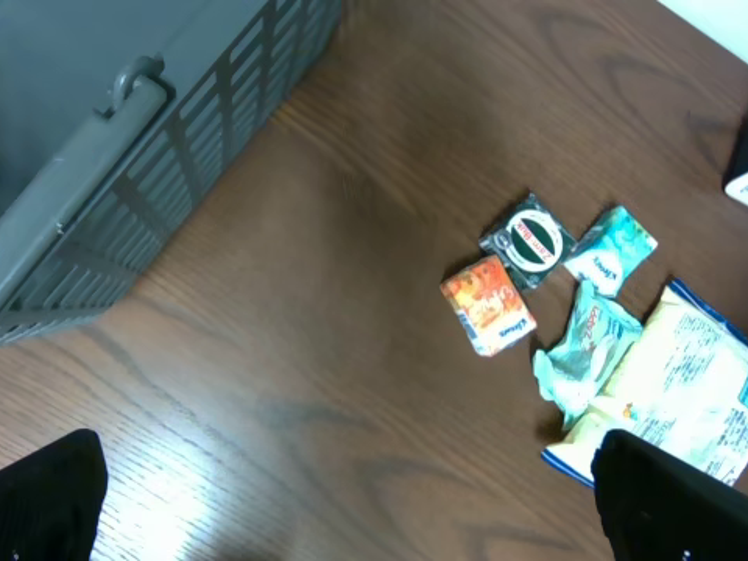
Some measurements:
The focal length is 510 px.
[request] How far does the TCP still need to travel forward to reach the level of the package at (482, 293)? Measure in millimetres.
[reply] 312 mm along the approach axis.
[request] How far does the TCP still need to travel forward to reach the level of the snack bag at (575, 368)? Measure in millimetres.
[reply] 291 mm along the approach axis.
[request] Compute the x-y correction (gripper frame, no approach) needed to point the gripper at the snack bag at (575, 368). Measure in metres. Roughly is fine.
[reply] Move 0.20 m right and 0.19 m down.
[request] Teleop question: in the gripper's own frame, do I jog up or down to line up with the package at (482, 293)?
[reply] Go down.
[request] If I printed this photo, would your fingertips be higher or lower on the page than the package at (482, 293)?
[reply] In the photo, the fingertips appear lower than the package at (482, 293).
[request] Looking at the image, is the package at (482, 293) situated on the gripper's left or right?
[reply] Right, as far as I can tell.
